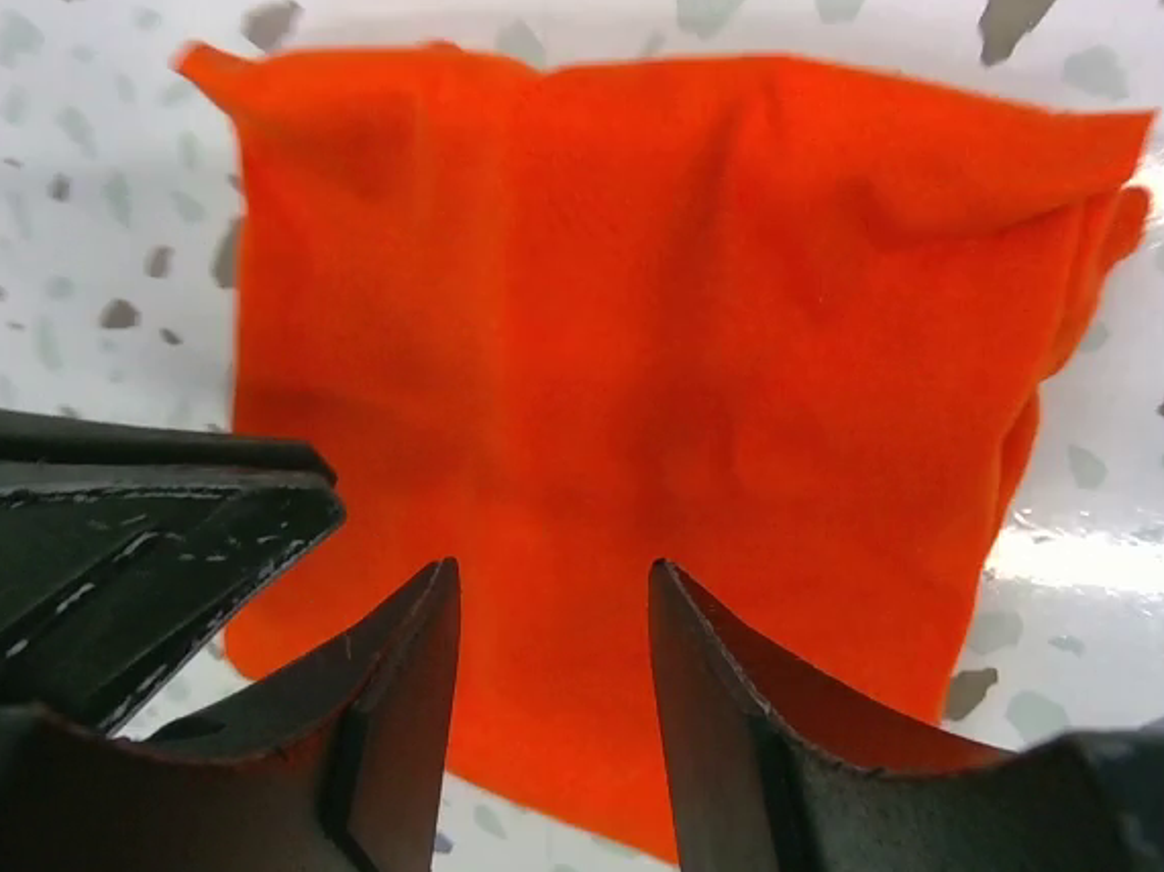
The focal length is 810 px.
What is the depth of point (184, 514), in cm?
14.9
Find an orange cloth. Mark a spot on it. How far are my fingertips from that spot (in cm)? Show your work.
Where the fingertips would meet: pixel (550, 582), depth: about 14.9 cm
Orange cloth: pixel (730, 318), depth: about 18.4 cm
Ahead = object depth - fingertip depth = 18.4 - 14.9 = 3.5 cm
Right of the fingertips: about 4.1 cm
Down from the fingertips: about -5.6 cm
Distance = sqrt(ahead^2 + right^2 + down^2) = sqrt(3.5^2 + 4.1^2 + (-5.6)^2) = 7.8 cm
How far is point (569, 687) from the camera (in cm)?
23.1
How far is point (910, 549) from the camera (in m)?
0.19
